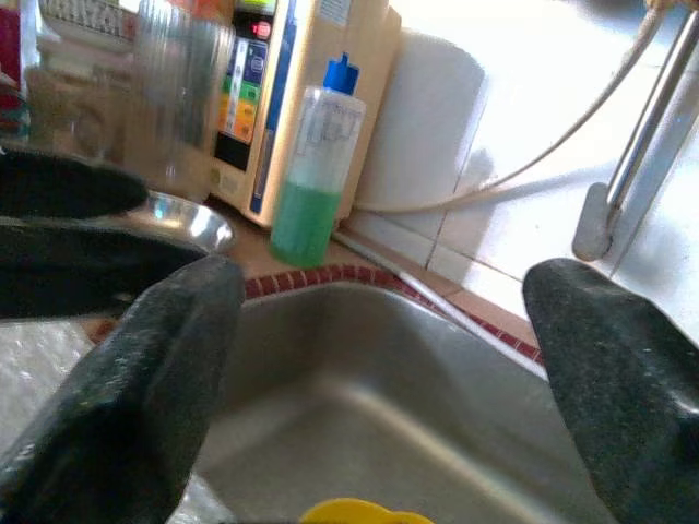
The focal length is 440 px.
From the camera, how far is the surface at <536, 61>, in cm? 45.9 centimeters
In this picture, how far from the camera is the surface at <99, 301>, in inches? 4.9 inches
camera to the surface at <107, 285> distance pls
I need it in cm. 12.5 centimeters
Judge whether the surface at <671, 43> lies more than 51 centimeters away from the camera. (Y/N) N
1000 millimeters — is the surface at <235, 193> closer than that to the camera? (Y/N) Y
